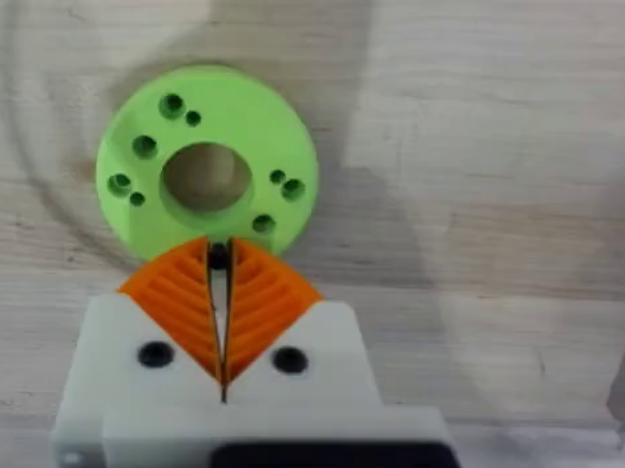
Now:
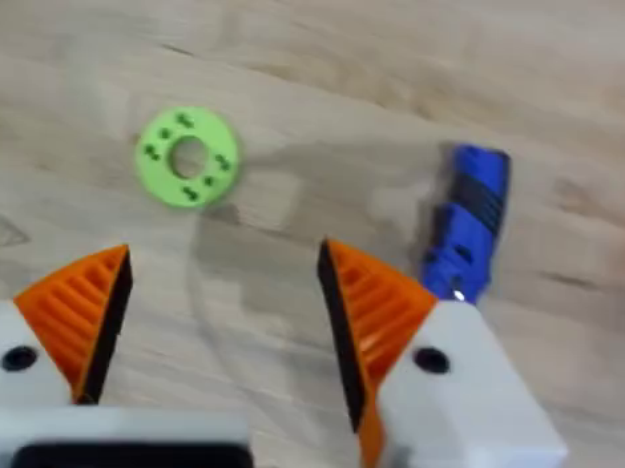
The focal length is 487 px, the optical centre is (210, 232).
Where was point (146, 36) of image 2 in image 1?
out of view
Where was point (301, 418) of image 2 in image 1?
out of view
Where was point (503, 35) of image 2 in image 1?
out of view
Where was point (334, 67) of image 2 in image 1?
out of view
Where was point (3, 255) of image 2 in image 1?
out of view
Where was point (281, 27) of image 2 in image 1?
out of view
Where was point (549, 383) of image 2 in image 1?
out of view
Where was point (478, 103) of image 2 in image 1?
out of view
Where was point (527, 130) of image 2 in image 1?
out of view
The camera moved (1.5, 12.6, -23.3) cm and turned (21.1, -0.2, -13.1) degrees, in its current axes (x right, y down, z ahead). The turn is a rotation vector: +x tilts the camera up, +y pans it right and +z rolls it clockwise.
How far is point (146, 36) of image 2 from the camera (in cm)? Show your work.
Same point in image 1: out of view, so can't triangulate
Depth: about 43.6 cm
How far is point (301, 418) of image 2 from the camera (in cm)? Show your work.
Same point in image 1: out of view, so can't triangulate
Depth: about 45.7 cm
